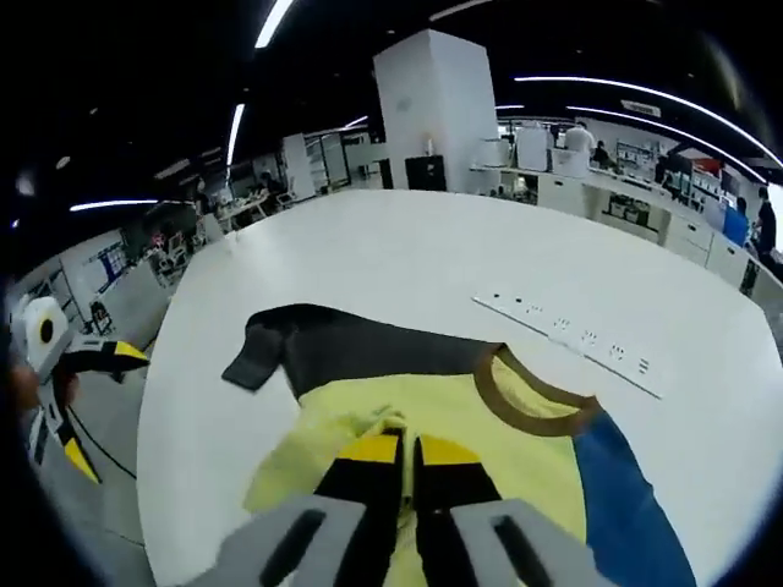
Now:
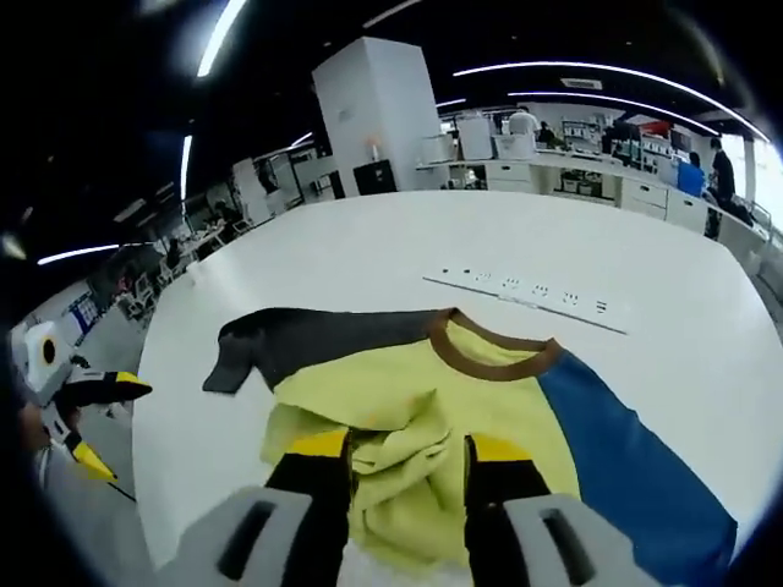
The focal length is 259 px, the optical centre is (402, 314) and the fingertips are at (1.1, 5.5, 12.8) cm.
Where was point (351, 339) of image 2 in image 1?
[393, 358]
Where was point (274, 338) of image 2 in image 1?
[307, 339]
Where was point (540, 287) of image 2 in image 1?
[589, 334]
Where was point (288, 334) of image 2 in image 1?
[323, 338]
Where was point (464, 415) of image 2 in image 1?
[494, 464]
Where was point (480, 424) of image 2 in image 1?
[507, 477]
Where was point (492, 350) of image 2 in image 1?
[533, 398]
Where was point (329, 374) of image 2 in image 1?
[363, 393]
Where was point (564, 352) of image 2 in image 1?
[603, 414]
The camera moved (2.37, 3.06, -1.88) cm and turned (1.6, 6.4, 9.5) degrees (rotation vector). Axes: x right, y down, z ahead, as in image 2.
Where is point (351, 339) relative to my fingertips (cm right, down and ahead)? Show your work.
Match in image 1: (393, 358)
Lens distortion: small
Corrected for the turn = (393, 358) rotated by (-1.6, -6.4, -9.5) degrees = (372, 369)
Parallax in y = 369 - 339 = 30 px
Pixels from centre = 369 - 314 = 55 px
Depth = (focal length * move down - pixels from centre * move ahead) / parallax = (259 * 3.06 - 55 * (-1.88)) / 30 = (792.54 - (-103.4)) / 30 = 895.94 / 30 = 29.9 cm
Right of the camera: about -6.0 cm
Down from the camera: about 3.0 cm
From the fingertips = (right, down, depth) - fingertips = (-6.0, 3.0, 29.9) - (1.1, 5.5, 12.8) = (-7.1, -2.5, 17.1) cm
Is that point where the fingertips would close? no
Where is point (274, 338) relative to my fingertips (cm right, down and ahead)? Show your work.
Match in image 1: (307, 339)
Lens distortion: small
Corrected for the turn = (307, 339) rotated by (-1.6, -6.4, -9.5) degrees = (279, 366)
Parallax in y = 366 - 338 = 28 px
Pixels from centre = 366 - 314 = 52 px
Depth = (focal length * move down - pixels from centre * move ahead) / parallax = (259 * 3.06 - 52 * (-1.88)) / 28 = (792.54 - (-97.76)) / 28 = 890.3 / 28 = 31.8 cm
Right of the camera: about -17.3 cm
Down from the camera: about 3.2 cm
From the fingertips = (right, down, depth) - fingertips = (-17.3, 3.2, 31.8) - (1.1, 5.5, 12.8) = (-18.4, -2.3, 19.0) cm
Is that point where the fingertips would close? no
